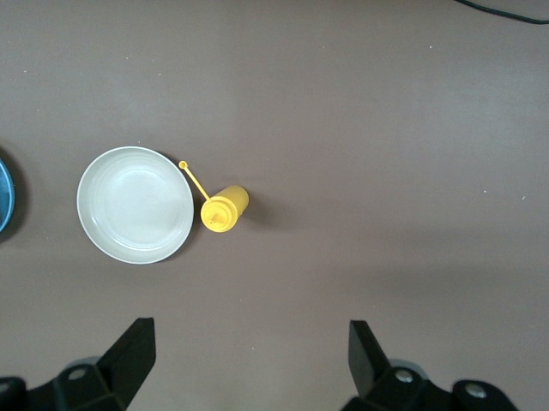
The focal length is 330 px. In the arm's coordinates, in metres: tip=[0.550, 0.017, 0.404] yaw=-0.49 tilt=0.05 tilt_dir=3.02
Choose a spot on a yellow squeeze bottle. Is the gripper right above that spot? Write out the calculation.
Yellow squeeze bottle: at (221, 210)
Where the gripper would land: (278, 210)
Error right in the image: about -0.067 m
Error up in the image: about 0.022 m
Image right, in the arm's axes = (cos(yaw), sin(yaw)) = (cos(-0.49), sin(-0.49)) = (0.882, -0.471)
Image up, in the arm's axes = (-sin(yaw), cos(yaw)) = (0.471, 0.882)
Move = error right * image right + error up * image up = -0.067 * (0.882, -0.471) + 0.022 * (0.471, 0.882) = (-0.049, 0.051) m
New position = tip + move = (0.550, 0.017) + (-0.049, 0.051) = (0.501, 0.068) m
Distance to move = sqrt((-0.049)^2 + 0.051^2) = 0.071 m
Lined up (within 0.02 m)? 0.071 >= 0.02, so no
